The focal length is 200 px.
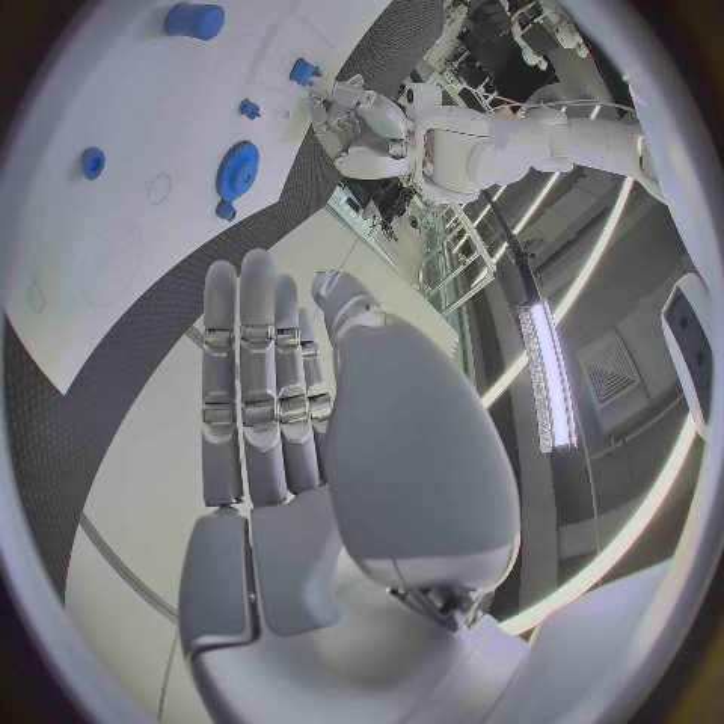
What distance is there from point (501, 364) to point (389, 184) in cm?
207.9

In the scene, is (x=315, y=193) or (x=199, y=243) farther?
(x=315, y=193)

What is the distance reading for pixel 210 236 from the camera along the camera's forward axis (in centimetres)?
22.0

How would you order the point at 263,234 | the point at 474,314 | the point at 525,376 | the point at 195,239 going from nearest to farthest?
1. the point at 195,239
2. the point at 263,234
3. the point at 525,376
4. the point at 474,314

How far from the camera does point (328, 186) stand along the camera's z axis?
1.878 feet

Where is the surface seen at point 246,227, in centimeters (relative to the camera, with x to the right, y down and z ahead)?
(-19.3, -19.2, 30.5)

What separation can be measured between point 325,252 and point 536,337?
3.622 feet

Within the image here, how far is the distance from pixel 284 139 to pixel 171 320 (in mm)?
275

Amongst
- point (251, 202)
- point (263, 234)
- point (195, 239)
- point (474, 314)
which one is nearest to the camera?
point (195, 239)

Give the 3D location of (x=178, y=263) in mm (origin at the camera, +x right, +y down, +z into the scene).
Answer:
(-226, -101, 193)

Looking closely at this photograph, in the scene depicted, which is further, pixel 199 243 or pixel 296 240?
pixel 296 240

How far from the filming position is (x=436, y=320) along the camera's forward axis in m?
1.322

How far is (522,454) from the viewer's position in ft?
5.519

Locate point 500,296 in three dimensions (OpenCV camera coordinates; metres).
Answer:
(2.084, -0.752, 2.460)

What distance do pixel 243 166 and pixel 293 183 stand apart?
0.216 metres

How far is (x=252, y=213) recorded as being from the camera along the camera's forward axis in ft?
0.959

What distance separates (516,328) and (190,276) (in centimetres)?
291.8

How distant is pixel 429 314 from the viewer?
1.308 meters

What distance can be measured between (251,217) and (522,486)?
2653mm

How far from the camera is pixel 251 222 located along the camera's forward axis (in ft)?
1.011

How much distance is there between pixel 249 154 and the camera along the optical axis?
0.561 ft

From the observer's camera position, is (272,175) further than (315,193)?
No

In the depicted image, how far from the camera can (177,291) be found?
219mm
